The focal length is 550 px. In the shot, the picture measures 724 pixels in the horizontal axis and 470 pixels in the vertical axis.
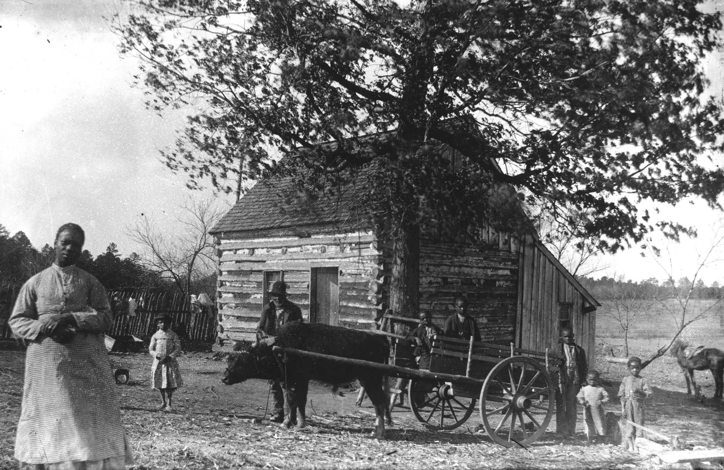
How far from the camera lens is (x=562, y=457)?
7145 millimetres

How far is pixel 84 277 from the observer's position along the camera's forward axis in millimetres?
4203

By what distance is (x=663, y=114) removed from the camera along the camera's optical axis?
27.9ft

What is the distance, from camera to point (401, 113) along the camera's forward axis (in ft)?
31.8

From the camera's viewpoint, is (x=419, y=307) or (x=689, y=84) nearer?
(x=689, y=84)

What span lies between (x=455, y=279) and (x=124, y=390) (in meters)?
8.20

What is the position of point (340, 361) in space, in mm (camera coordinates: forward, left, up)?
(6723, 270, -1554)

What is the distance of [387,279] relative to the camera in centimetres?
1275

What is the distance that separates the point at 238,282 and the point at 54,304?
1281 centimetres

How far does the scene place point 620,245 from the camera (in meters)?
9.92

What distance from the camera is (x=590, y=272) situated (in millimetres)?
29531

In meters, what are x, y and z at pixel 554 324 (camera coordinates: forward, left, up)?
(15.99, -5.64, -2.63)

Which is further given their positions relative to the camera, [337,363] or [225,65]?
[225,65]

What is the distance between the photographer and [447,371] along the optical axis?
7.53 meters

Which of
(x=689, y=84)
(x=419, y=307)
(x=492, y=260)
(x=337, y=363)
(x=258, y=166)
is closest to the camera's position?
(x=337, y=363)

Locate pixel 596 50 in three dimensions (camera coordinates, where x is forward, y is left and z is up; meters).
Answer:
(8.40, -3.62, 2.84)

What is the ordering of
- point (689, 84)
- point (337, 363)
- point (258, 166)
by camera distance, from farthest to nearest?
point (258, 166) > point (689, 84) > point (337, 363)

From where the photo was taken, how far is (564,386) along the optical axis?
27.7 feet

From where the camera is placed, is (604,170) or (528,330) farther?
(528,330)

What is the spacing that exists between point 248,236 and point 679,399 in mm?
12671

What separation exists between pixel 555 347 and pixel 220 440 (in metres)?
11.7

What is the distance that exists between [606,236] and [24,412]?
927 centimetres

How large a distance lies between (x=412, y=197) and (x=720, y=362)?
1072 centimetres
